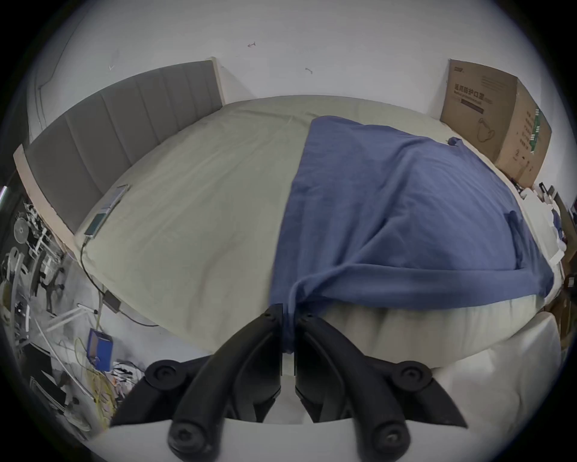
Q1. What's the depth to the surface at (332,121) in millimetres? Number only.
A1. 377

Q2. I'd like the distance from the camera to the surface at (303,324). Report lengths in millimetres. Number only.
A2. 80

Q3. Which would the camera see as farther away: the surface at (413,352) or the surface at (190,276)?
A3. surface at (190,276)

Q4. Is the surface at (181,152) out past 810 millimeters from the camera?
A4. no

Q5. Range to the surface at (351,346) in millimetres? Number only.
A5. 61

